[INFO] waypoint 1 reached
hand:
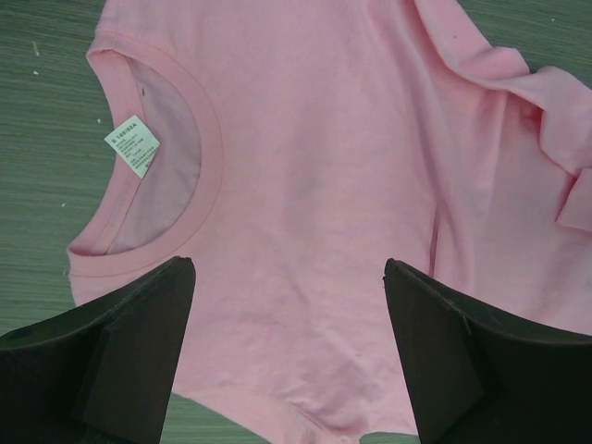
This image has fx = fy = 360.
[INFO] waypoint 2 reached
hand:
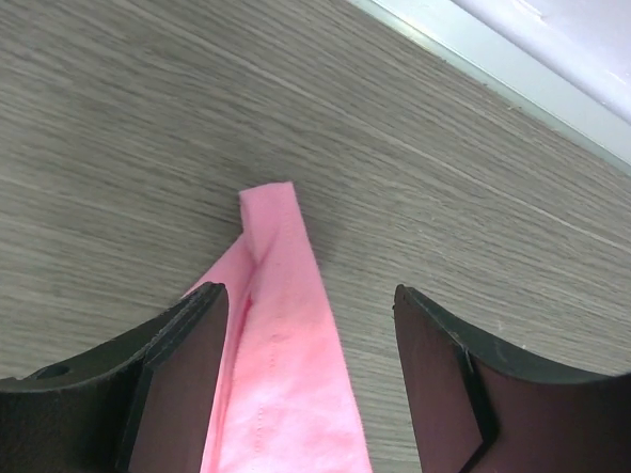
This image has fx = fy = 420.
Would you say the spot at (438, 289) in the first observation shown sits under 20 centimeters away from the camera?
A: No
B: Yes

B

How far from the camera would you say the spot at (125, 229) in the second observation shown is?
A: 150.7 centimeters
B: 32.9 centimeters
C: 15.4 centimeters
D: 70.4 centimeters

C

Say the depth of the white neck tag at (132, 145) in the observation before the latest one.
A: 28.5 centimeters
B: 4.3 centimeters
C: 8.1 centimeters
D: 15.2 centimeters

A

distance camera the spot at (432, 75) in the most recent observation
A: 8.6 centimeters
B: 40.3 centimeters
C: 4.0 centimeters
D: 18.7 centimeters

D

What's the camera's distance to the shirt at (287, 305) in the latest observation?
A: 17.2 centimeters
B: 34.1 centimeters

A

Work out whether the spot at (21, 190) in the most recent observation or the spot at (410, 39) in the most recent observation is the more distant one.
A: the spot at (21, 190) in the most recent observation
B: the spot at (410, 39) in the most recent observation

B

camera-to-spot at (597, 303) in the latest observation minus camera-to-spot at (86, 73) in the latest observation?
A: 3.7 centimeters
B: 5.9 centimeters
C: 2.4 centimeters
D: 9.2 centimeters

D

